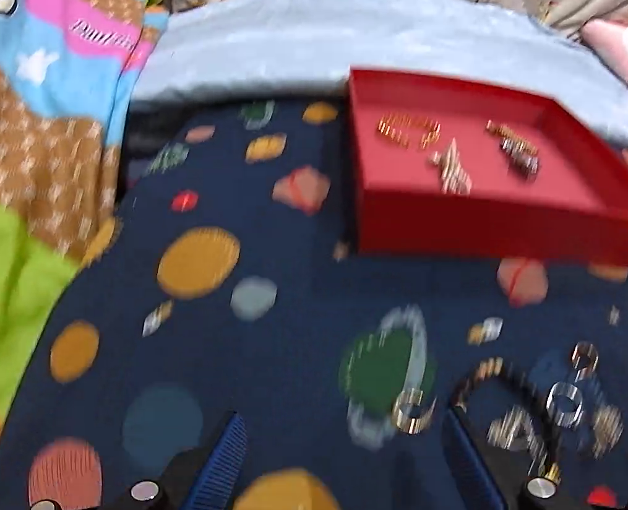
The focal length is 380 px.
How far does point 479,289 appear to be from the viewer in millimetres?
207

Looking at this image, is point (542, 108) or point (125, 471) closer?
point (125, 471)

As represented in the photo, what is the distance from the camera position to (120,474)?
13.2cm

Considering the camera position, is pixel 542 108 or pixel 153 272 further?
pixel 542 108

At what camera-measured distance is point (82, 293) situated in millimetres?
212

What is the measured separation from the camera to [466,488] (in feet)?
0.268

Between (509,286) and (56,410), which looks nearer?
(56,410)

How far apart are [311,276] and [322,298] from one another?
1.7cm

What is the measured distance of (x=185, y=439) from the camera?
147 mm

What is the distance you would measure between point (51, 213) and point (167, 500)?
31.7 cm

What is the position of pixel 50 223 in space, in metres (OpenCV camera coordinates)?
(-0.236, -0.038, 0.282)

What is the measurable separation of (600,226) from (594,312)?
0.056 meters

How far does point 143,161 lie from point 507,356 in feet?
1.668

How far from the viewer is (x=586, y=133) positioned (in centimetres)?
29.9

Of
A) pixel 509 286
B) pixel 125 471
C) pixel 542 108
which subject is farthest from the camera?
pixel 542 108

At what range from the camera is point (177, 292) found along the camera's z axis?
21.0cm

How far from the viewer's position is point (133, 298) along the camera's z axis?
0.680ft

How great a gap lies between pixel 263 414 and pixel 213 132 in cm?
29.9

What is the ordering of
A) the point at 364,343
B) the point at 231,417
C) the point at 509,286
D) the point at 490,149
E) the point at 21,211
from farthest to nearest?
the point at 490,149 > the point at 21,211 > the point at 509,286 > the point at 364,343 > the point at 231,417

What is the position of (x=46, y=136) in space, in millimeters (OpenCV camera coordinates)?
(-274, -133, 307)

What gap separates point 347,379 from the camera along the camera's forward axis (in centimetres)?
16.8

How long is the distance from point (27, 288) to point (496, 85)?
0.489 metres

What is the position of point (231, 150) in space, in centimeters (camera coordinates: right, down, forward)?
(-7.5, -9.7, 33.4)
